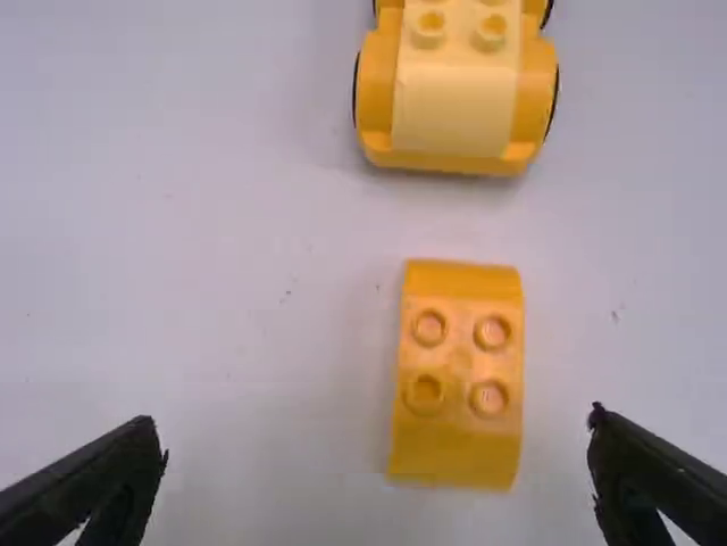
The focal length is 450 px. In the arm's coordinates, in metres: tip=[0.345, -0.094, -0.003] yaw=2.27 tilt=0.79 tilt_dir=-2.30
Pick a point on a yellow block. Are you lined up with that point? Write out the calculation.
Yellow block: pixel (460, 362)
Spot straight below the gripper: (385, 436)
Error right in the picture ≈ 0.020 m
Error up in the picture ≈ 0.018 m
Picture right, in the arm's axes = (cos(yaw), sin(yaw)) = (cos(2.27), sin(2.27)) = (-0.644, 0.765)
Picture up, in the arm's axes = (-sin(yaw), cos(yaw)) = (-0.765, -0.644)
Move = error right × picture right + error up × picture up = 0.020 × (-0.644, 0.765) + 0.018 × (-0.765, -0.644) = (-0.027, 0.004) m
New position = tip + move = (0.345, -0.094) + (-0.027, 0.004) = (0.318, -0.090) m
Distance to move = √((-0.027)² + 0.004²) = 0.027 m
Lined up (within 0.02 m)? 0.027 ≥ 0.02, so no
